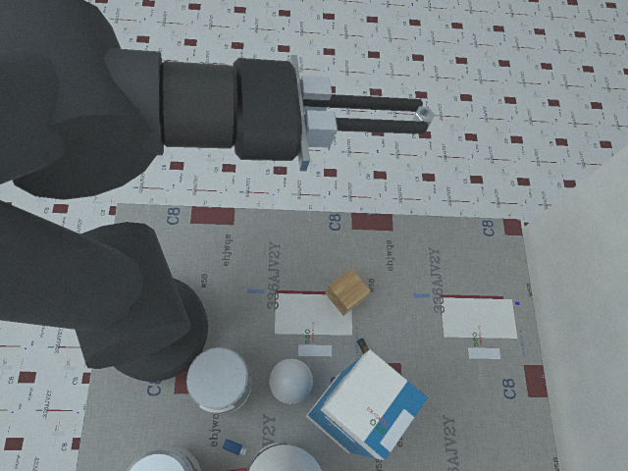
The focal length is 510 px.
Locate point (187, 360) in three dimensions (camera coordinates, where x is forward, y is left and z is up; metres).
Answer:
(0.663, 0.163, -0.162)

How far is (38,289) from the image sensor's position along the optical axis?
0.355 m

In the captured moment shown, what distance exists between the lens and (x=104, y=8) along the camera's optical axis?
1971 mm

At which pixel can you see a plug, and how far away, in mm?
[234, 447], 656 mm

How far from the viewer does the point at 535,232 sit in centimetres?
84.4

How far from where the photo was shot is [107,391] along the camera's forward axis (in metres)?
0.672

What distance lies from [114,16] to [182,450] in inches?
72.28

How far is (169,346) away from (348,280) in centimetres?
25.3

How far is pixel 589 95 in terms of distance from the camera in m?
2.038

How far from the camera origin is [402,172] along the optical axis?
1.832 metres

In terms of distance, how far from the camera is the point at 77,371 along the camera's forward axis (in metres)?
1.491

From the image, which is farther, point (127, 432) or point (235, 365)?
point (127, 432)

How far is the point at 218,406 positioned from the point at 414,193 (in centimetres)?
134.9

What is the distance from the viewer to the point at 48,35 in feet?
1.155

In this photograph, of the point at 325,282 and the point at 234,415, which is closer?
the point at 234,415

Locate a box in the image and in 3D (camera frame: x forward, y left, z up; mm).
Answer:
(367,407), at (475, -50, -159)

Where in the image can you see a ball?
(290, 381)

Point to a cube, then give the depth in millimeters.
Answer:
(347, 291), 707 millimeters

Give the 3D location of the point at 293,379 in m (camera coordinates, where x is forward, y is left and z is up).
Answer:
(0.644, 0.025, -0.180)

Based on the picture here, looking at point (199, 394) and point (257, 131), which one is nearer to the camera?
point (257, 131)

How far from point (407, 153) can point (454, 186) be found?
207mm
